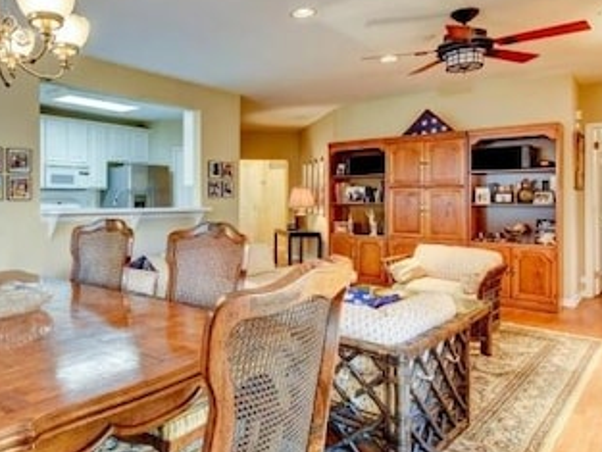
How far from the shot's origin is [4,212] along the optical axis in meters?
3.74

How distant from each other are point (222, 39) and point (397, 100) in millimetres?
3540

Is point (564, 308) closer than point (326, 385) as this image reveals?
No

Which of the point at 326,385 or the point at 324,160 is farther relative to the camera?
the point at 324,160

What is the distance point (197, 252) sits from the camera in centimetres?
237

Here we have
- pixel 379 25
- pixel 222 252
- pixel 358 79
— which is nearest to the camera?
pixel 222 252

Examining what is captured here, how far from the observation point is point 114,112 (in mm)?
6757

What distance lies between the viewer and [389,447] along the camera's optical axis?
7.89ft

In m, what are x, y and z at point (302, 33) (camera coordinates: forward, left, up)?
(4.17, 0.02, 1.56)

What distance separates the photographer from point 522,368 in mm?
4089

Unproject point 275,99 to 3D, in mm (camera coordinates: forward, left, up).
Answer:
(6719, 372, 1674)

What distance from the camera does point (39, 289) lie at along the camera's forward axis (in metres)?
2.10

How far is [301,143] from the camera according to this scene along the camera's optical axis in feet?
31.5

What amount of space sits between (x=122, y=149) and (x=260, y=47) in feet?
11.7

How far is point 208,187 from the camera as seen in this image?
5833 millimetres

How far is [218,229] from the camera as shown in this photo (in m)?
2.41

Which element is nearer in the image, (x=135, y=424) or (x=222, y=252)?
(x=135, y=424)

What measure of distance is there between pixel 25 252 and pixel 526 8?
4179mm

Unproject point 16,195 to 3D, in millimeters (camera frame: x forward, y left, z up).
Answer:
(3815, 2349, 252)

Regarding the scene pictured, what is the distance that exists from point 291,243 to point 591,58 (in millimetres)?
4602

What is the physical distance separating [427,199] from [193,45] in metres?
3.65

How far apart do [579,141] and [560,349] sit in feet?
9.83

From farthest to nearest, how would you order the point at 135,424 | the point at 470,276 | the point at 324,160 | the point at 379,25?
the point at 324,160, the point at 470,276, the point at 379,25, the point at 135,424
